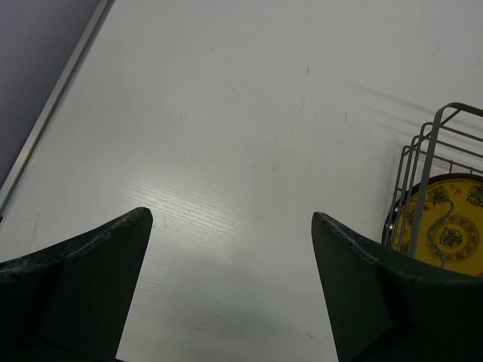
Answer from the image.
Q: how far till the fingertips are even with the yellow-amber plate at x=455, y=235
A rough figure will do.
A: Approx. 8 centimeters.
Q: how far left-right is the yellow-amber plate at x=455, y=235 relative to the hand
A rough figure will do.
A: Right 24 centimeters.
